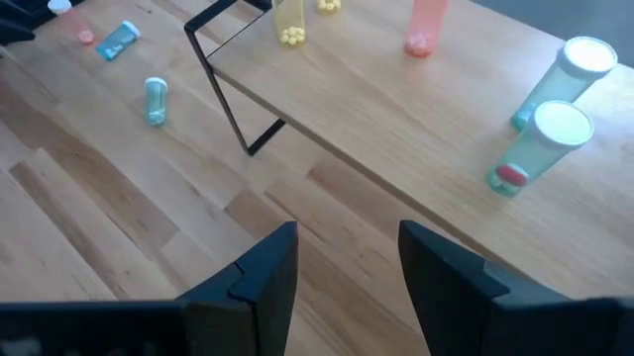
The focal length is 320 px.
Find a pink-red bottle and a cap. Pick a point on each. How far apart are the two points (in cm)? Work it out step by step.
Pink-red bottle: pixel (428, 21), depth ≈ 23.2 cm
Cap: pixel (586, 55), depth ≈ 16.9 cm
Difference in the image plane ≈ 8.0 cm
Depth difference = 23.2 - 16.9 = 6.3 cm
Distance = sqrt(difference in the image plane^2 + depth difference^2) = sqrt(8.0^2 + 6.3^2) = 10.2 cm
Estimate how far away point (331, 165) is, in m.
0.382
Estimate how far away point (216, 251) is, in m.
0.338
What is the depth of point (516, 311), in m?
0.052
